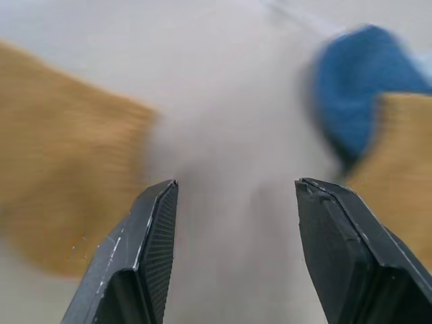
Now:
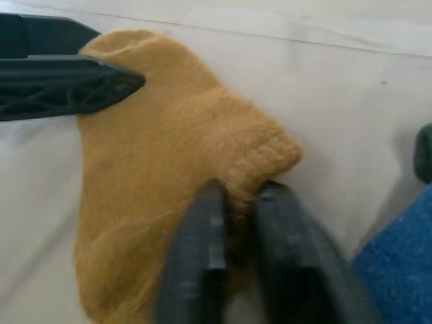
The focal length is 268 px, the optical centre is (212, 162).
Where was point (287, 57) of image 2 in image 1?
out of view
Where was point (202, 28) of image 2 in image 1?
out of view
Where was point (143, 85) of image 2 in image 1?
out of view
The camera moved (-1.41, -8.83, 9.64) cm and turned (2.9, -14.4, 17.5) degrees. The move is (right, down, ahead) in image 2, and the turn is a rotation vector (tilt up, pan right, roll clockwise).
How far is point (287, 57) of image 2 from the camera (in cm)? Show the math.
Same point in image 1: out of view, so can't triangulate
Depth ≈ 14.9 cm
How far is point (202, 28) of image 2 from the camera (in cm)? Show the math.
Same point in image 1: out of view, so can't triangulate
Depth ≈ 18.0 cm
